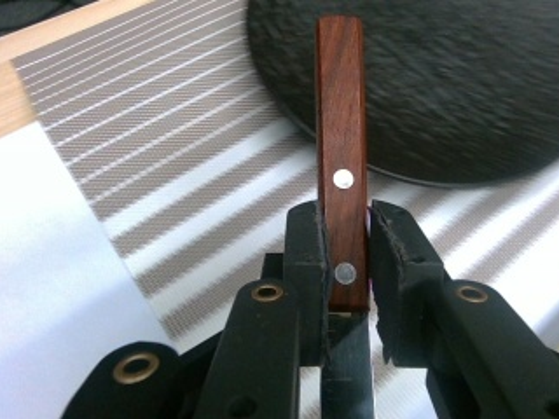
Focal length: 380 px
(1) Which is the closer of the two, the spot at (x=6, y=203) or the knife located at (x=341, y=157)?
Solution: knife located at (x=341, y=157)
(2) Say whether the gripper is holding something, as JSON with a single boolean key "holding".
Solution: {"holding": true}
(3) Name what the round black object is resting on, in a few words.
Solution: A striped mat
(4) Has the spot at (x=456, y=46) got more than 5 in of space between it and the camera? Write 1 for yes and 0 for no.
Solution: 1
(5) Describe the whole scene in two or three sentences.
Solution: A black gripper holds a utensil with a brown wooden handle and two round rivets. Beyond it, a round black dish sits on a striped grey-brown and white mat. A plain white sheet lies to the left, and a bit of light wooden surface shows in the upper left.
(6) Less than 11 in from the camera: is that where the black plate located at (x=430, y=79) is? Write 1 for yes and 0 for no.
Solution: 1
